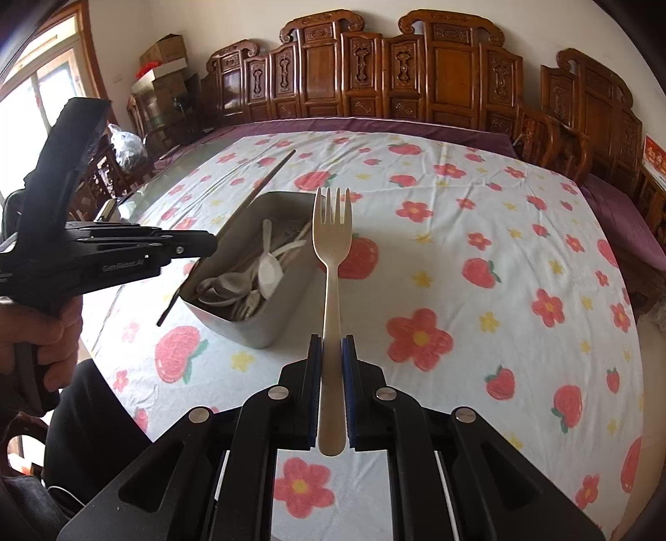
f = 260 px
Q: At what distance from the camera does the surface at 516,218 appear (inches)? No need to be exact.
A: about 13 in
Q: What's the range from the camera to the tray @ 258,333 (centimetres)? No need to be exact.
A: about 23 cm
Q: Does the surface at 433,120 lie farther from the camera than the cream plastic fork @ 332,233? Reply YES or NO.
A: YES
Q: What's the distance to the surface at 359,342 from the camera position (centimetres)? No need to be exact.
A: about 25 cm
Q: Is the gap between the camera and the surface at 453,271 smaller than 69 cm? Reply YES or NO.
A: YES
